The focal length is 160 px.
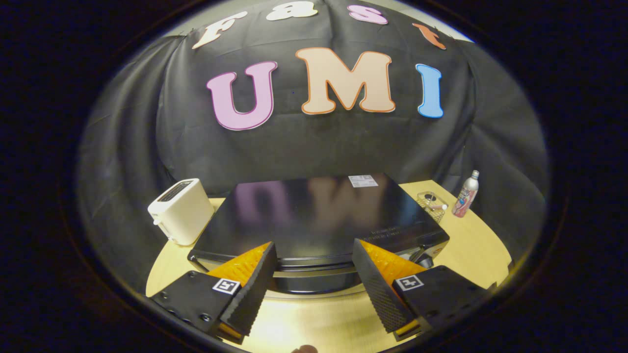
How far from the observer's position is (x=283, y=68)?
0.402 metres

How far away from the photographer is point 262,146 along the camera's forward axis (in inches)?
22.00

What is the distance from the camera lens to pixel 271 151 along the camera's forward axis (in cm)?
57.0

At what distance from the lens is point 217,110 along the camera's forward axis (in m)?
0.467

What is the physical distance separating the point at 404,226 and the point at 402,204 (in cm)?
5.3

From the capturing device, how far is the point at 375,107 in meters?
0.491

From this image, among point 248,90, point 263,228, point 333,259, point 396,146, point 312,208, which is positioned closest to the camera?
point 333,259

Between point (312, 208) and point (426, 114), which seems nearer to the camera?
point (312, 208)

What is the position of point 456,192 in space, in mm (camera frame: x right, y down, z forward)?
(784, 62, 659)

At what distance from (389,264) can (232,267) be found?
0.111 meters

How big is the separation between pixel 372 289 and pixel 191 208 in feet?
1.577

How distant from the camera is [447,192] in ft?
1.762

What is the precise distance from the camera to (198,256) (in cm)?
12.7

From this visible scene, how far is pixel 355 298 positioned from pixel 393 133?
0.618 meters

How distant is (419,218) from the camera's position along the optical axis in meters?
0.178

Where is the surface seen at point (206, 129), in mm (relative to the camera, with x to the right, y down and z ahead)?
(-446, -246, 500)

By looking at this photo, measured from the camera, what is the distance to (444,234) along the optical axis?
0.472 feet

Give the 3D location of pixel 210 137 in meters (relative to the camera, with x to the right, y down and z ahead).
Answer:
(-0.431, -0.212, 0.519)

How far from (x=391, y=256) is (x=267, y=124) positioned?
56.2 cm

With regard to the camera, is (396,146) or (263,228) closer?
(263,228)

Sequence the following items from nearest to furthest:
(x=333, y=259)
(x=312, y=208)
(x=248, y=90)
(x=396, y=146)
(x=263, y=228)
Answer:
(x=333, y=259) → (x=263, y=228) → (x=312, y=208) → (x=248, y=90) → (x=396, y=146)

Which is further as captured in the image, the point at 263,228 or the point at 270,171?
the point at 270,171

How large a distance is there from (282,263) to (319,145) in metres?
0.498
